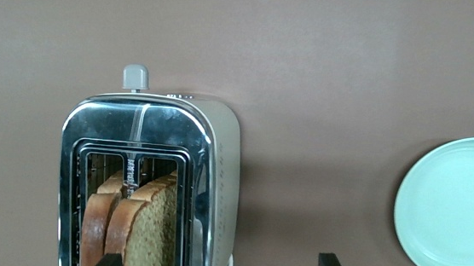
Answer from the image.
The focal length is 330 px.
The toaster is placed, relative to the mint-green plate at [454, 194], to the left in this shot.
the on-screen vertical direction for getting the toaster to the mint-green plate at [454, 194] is down
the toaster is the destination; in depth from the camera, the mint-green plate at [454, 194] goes closer
